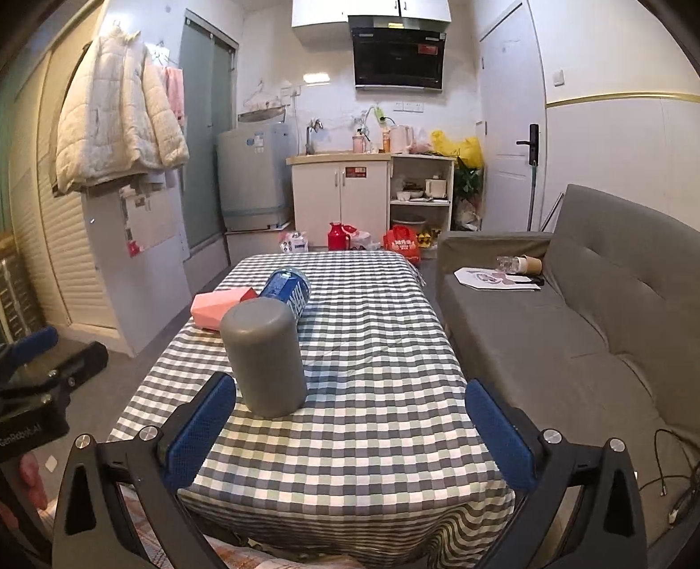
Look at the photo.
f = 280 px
Query: Farther one, the surface at (447, 350) or the surface at (342, 254)?
1) the surface at (342, 254)
2) the surface at (447, 350)
Result: 1)
Query: closer one? the grey sofa located at (575, 326) / the surface at (236, 133)
1) the grey sofa located at (575, 326)
2) the surface at (236, 133)
Result: 1)
Query: Relative to the camera, is the surface at (494, 286) nearer than the surface at (543, 346)?
1) Yes
2) No
Result: 2)
Query: Need depth of the surface at (437, 129) from the camera.
1) 4.043 m
2) 1.995 m
Result: 2)
Query: Does the surface at (371, 119) fall at a range of less than 3.7 m from the camera?
1) Yes
2) No
Result: 1)
Query: From the grey sofa located at (575, 326), how far is the surface at (437, 129)?
1) 3.766 m
2) 1.030 m
3) 1.969 m
Result: 3)
